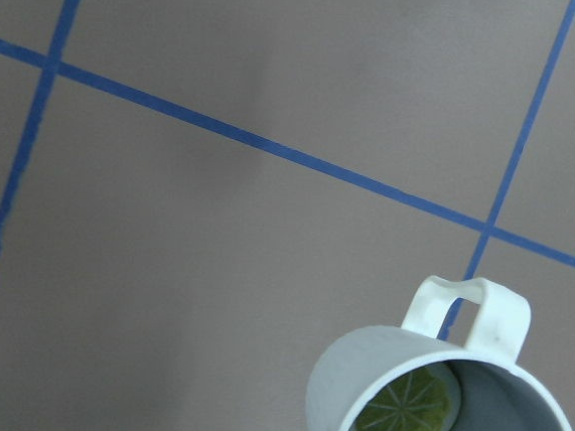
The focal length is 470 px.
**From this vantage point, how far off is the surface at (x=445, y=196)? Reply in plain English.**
Somewhere near 16.2 inches.

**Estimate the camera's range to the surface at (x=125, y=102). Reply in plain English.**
Looks like 14.5 inches.

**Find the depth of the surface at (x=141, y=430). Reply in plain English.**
About 16.3 inches.

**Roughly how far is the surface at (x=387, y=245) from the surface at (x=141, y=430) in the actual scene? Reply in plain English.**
I get 10.8 inches.

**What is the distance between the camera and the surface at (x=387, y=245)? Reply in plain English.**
It's 16.2 inches away.

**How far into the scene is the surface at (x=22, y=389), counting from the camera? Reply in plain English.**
About 15.6 inches from the camera.

